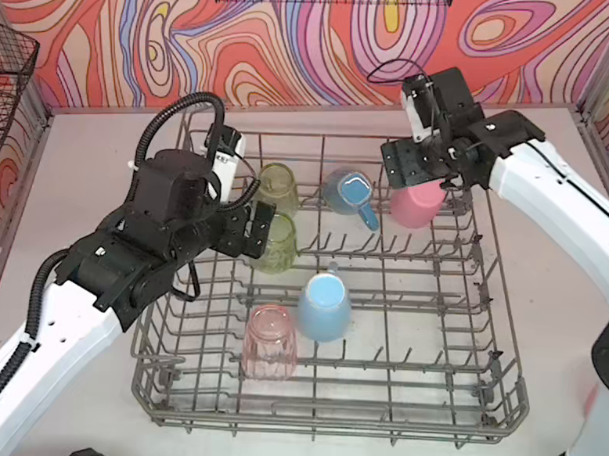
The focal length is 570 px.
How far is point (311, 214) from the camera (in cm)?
102.2
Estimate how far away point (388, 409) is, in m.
0.816
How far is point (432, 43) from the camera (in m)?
1.172
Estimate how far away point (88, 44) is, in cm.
115.0
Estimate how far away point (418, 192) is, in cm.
91.4
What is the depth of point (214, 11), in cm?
110.9
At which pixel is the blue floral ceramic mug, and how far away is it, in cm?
(345, 192), 89.8 cm
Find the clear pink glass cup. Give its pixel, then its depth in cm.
(270, 338), 78.4 cm
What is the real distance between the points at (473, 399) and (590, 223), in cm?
43.1
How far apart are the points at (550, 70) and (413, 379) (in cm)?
74.6
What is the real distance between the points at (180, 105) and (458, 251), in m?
0.600
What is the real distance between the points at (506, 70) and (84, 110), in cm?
92.3
